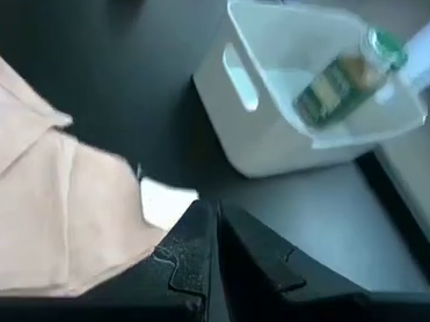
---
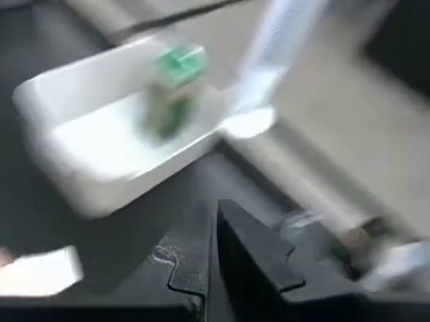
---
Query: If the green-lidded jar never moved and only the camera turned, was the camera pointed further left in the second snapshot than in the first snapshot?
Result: No.
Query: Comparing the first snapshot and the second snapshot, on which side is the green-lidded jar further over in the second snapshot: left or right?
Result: Left.
